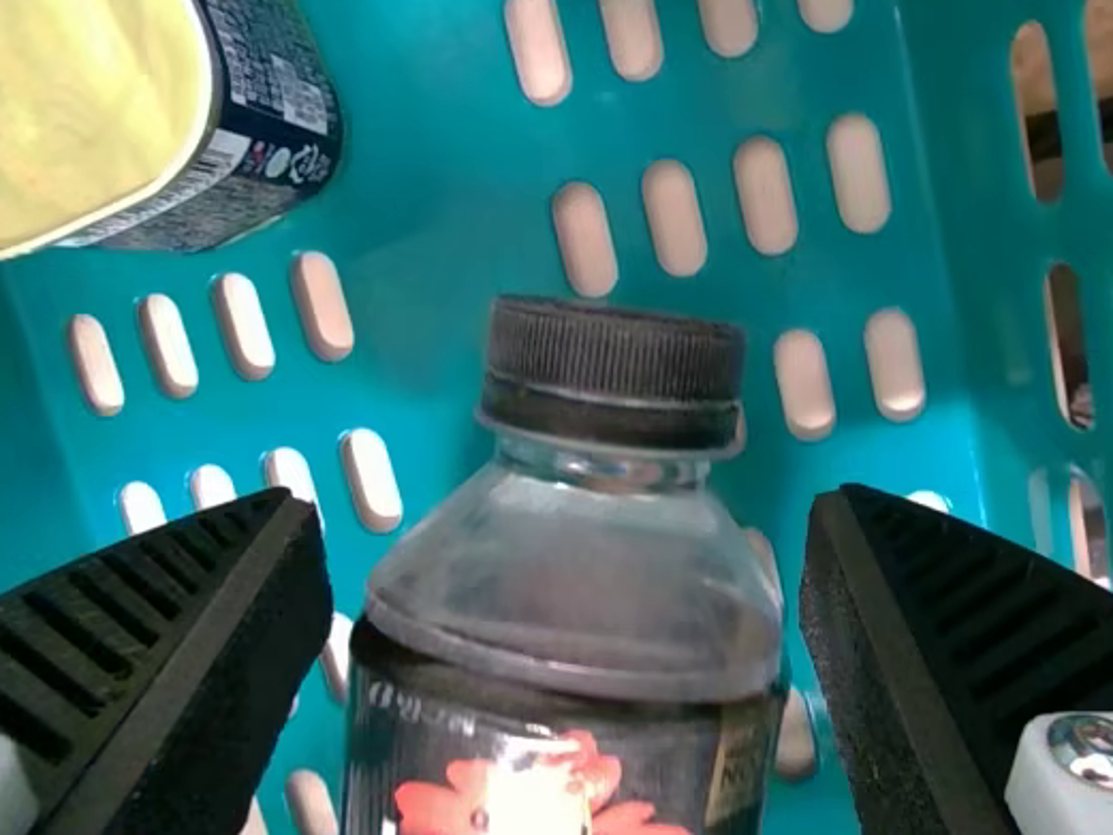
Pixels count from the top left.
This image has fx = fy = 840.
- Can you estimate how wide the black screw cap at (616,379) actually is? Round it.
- Approximately 2 centimetres
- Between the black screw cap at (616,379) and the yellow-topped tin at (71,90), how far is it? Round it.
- Approximately 9 centimetres
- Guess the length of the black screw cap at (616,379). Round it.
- Approximately 4 centimetres
